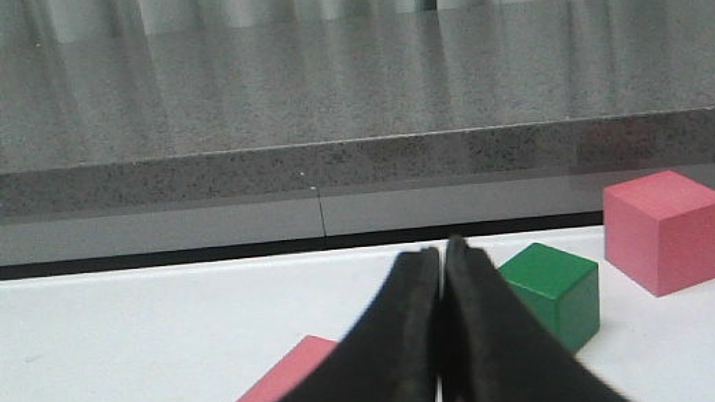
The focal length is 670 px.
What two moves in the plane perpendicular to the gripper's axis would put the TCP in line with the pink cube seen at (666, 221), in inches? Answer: The in-plane displacement from the gripper axis to the pink cube seen at (666, 221) amounts to 6 in to the right and 5 in down.
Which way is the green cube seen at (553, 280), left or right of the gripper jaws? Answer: The green cube seen at (553, 280)? right.
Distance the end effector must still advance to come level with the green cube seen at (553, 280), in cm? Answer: The green cube seen at (553, 280): 25 cm.
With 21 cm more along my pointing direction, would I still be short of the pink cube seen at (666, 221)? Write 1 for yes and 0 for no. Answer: 1
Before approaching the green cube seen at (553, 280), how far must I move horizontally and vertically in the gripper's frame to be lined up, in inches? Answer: It's 3 in to the right and 6 in down.
